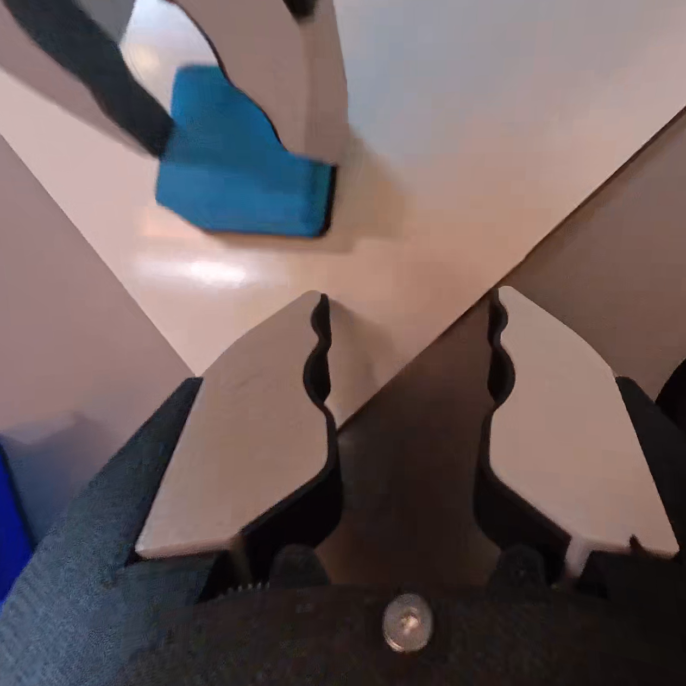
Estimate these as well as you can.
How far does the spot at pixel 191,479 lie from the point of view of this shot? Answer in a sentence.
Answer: The range from the camera to the spot at pixel 191,479 is 7.6 centimetres.
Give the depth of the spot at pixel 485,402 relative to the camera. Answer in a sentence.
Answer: Seen from the camera, the spot at pixel 485,402 lies at a depth of 13.8 centimetres.
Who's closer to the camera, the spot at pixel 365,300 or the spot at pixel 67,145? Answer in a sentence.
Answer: For the spot at pixel 365,300 versus the spot at pixel 67,145, closer to the camera is the spot at pixel 365,300.
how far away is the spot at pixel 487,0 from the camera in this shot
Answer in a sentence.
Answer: From where the picture was taken, the spot at pixel 487,0 is about 14.8 centimetres away.
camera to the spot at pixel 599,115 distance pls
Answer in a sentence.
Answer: The z-distance from the camera to the spot at pixel 599,115 is 13.6 centimetres.
